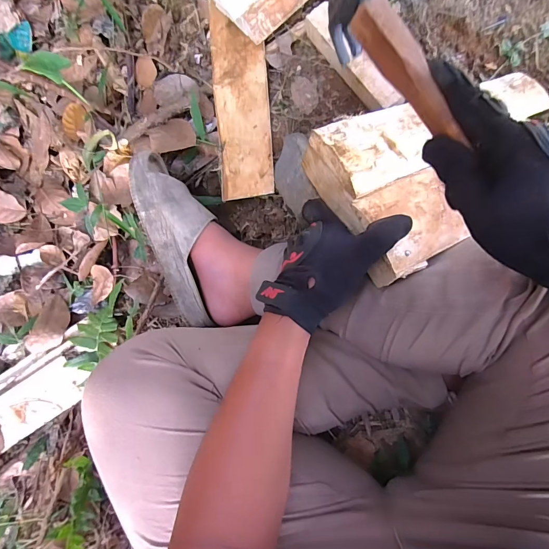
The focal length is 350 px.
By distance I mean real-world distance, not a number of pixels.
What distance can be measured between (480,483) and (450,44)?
59.1 centimetres

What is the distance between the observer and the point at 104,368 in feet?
1.249

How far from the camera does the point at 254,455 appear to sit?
318mm

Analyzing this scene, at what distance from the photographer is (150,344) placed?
404 mm

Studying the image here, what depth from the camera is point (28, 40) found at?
2.599ft

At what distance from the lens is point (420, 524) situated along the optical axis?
14.43 inches

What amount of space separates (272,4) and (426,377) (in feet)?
1.867

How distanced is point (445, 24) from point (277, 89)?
0.274 meters

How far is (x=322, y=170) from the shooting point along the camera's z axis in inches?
15.38

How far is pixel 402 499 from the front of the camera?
386 mm

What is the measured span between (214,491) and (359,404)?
0.666ft

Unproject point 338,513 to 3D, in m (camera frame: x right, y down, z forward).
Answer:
(0.066, 0.248, 0.370)

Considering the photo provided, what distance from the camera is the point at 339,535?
0.354 metres

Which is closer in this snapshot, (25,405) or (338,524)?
(338,524)

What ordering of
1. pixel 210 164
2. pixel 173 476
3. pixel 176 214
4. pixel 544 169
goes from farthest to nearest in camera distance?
pixel 210 164, pixel 176 214, pixel 173 476, pixel 544 169

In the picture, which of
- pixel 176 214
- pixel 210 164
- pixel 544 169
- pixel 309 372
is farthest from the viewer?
pixel 210 164

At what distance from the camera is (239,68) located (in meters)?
0.554

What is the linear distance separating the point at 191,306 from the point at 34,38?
0.788 meters

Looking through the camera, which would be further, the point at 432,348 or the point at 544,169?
the point at 432,348

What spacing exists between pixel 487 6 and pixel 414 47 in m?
0.456

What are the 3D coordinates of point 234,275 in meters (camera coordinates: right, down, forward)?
(-0.057, 0.001, 0.494)

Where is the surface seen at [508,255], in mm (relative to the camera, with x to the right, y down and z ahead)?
(168, -14, 256)

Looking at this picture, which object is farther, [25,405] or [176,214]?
[25,405]
